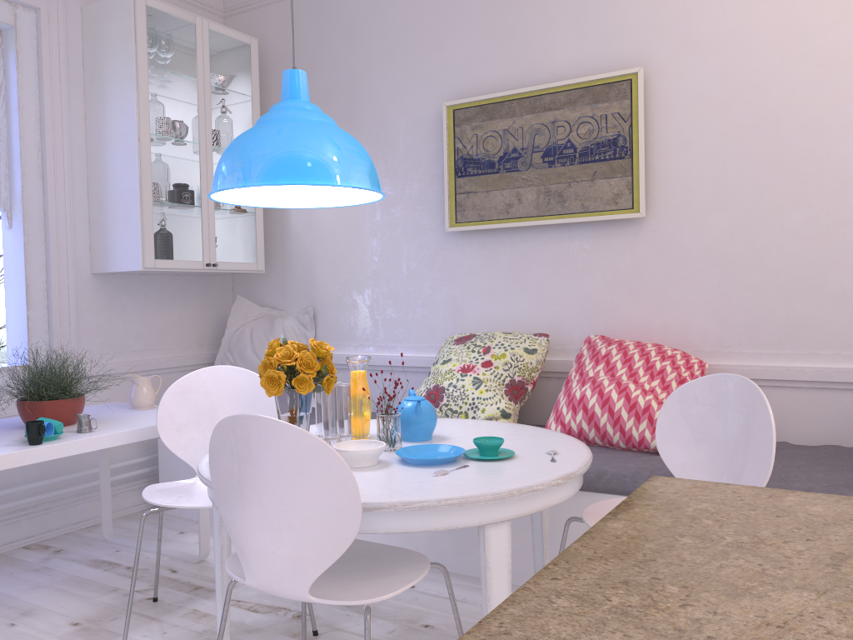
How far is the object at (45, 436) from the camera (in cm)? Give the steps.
Endpoints: (24, 435), (60, 436)
True size ≈ 12.4 cm
Apparent size = √((60 − 24)² + (436 − 435)²) = 36 px
Focal length ≈ 740 px
Distance = focal length × true size ÷ apparent size = 740 × 12.4 ÷ 36 = 254.9 cm
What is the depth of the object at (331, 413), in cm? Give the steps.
Endpoints: (336, 383), (339, 441)
True size ≈ 18.3 cm
Apparent size = √((339 − 336)² + (441 − 383)²) = 58 px
Distance = focal length × true size ÷ apparent size = 740 × 18.3 ÷ 58 = 233.5 cm
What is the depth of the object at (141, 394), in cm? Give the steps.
Endpoints: (125, 378), (161, 378)
True size ≈ 15.7 cm
Apparent size = 161 − 125 = 36 px
Distance = focal length × true size ÷ apparent size = 740 × 15.7 ÷ 36 = 322.7 cm
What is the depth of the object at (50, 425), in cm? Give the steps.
Endpoints: (38, 418), (62, 433)
True size ≈ 9.9 cm
Apparent size = √((62 − 38)² + (433 − 418)²) = 28 px
Distance = focal length × true size ÷ apparent size = 740 × 9.9 ÷ 28 = 261.6 cm
